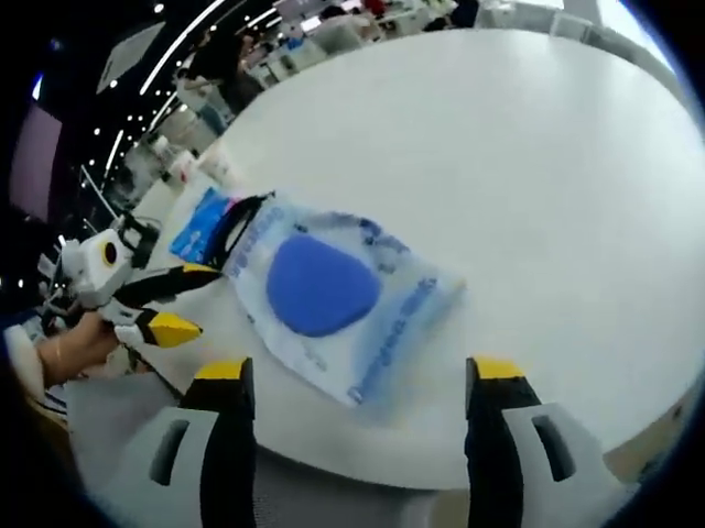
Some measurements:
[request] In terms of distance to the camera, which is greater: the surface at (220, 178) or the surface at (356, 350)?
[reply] the surface at (220, 178)
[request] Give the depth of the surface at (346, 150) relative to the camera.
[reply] 27.1 cm
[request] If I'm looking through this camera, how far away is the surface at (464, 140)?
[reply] 20.4 cm
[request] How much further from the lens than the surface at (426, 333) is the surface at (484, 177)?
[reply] 3.5 cm
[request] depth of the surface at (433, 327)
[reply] 13.9 cm
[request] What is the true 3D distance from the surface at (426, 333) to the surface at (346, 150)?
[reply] 23.5 cm
